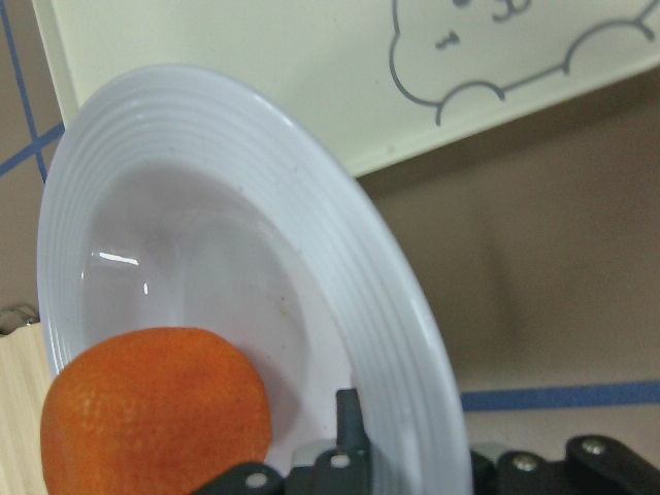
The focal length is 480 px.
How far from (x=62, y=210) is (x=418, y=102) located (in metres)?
0.164

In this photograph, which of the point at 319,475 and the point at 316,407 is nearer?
the point at 319,475

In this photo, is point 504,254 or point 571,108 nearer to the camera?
point 571,108

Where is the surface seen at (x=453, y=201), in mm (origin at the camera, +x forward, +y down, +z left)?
(224, -21, -56)

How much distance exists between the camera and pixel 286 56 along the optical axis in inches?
10.16

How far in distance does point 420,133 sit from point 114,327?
0.164 meters

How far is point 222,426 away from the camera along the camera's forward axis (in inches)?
6.19

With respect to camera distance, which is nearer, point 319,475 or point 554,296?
point 319,475

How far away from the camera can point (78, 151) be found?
185 millimetres

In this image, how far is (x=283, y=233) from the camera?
13.4 centimetres

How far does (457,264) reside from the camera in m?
0.226

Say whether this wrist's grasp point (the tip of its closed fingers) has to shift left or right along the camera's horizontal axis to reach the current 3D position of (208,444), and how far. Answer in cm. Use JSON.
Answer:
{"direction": "left", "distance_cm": 5.0}

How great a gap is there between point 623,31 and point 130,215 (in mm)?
202

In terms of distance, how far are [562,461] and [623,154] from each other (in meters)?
0.131

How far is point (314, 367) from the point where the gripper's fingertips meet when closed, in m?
0.025

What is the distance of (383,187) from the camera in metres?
0.241

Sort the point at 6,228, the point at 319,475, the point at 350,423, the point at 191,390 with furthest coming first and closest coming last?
the point at 6,228, the point at 191,390, the point at 350,423, the point at 319,475

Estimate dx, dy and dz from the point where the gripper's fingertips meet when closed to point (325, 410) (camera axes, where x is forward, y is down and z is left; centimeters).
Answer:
(0.4, -0.2, 1.4)

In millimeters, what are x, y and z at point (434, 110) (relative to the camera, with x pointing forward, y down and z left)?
(221, -63, -47)

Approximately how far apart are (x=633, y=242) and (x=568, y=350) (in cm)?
5.2

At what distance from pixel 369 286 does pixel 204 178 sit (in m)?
0.069

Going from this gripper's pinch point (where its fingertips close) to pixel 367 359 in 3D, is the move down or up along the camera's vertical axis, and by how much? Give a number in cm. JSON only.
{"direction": "up", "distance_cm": 2.9}

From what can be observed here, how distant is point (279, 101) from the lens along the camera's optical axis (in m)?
0.264

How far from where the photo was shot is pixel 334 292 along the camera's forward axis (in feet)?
0.411

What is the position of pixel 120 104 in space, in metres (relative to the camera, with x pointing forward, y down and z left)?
(0.163, -0.049, 0.072)

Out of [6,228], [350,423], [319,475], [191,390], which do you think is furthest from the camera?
[6,228]

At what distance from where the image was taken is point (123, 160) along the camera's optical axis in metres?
0.172
